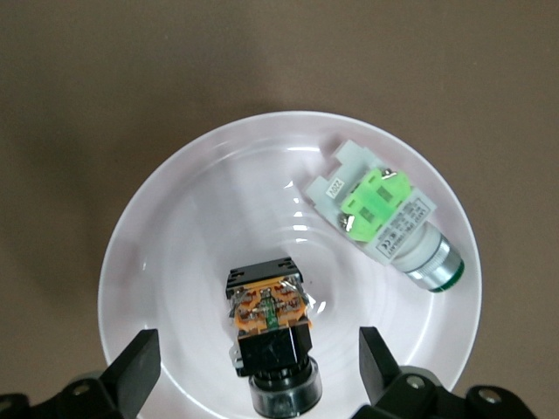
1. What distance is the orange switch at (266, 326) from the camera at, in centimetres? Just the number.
14.7
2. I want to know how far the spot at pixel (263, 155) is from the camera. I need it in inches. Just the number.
6.3
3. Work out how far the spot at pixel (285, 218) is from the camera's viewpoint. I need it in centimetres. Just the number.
16.8
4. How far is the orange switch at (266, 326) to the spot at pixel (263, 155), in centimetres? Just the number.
7.7
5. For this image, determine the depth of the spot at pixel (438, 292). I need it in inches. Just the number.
6.9
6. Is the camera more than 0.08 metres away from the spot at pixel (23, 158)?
Yes
